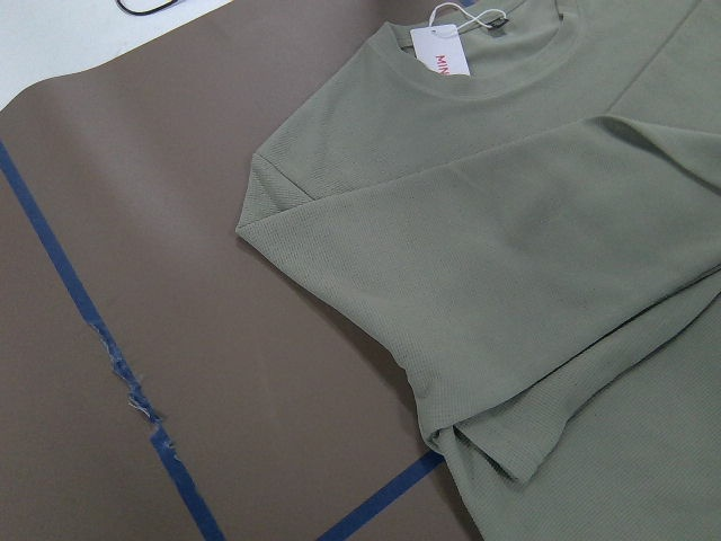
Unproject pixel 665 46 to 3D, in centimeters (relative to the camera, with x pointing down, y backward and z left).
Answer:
(-19.6, -44.9, -26.2)

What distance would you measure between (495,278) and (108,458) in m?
0.275

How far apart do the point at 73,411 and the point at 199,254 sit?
128mm

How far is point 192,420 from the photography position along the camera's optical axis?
330 millimetres

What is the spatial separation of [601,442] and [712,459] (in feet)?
0.228

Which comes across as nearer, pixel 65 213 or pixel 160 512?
pixel 160 512

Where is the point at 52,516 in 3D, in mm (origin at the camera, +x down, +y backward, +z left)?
(144, -308, 183)

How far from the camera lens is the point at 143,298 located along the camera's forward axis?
359mm

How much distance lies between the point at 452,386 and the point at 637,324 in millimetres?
137

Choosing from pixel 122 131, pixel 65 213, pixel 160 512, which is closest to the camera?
pixel 160 512

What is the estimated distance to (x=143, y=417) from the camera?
330 millimetres

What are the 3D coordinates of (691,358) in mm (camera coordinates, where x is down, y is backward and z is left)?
(57, -349, -220)

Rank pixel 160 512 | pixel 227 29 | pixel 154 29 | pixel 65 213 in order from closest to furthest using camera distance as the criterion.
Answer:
pixel 160 512
pixel 65 213
pixel 227 29
pixel 154 29

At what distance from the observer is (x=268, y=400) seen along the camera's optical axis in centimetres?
33.5

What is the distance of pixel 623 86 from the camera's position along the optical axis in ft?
1.429

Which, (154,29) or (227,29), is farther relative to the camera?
(154,29)

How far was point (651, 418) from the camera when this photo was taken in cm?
33.4

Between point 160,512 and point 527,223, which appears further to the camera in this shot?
point 527,223

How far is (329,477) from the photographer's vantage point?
1.046ft

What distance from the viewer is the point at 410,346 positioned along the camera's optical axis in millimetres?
343

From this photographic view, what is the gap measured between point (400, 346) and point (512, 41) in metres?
0.289

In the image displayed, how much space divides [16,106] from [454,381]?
39.8 cm

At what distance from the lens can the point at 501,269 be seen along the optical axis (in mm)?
369
